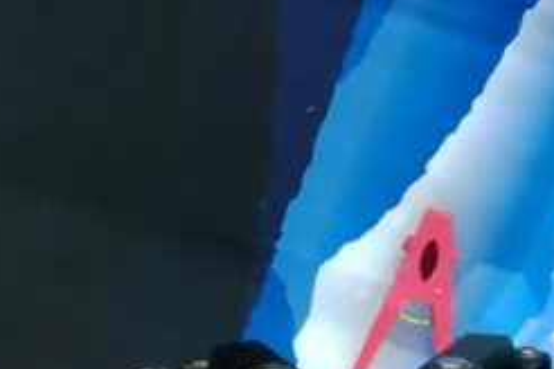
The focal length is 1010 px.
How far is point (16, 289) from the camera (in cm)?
30.3
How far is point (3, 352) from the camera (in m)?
0.300
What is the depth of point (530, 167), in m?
0.311
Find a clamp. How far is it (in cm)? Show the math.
Pixel: (413, 293)
Edge pixels: (390, 289), (454, 315)
Apparent span = sqrt((454 - 390)^2 + (315 - 289)^2) = 69 px
Real span ≈ 2.0 cm
Distance = focal length * real span / apparent span = 1010 * 2.0 / 69 = 29.3 cm
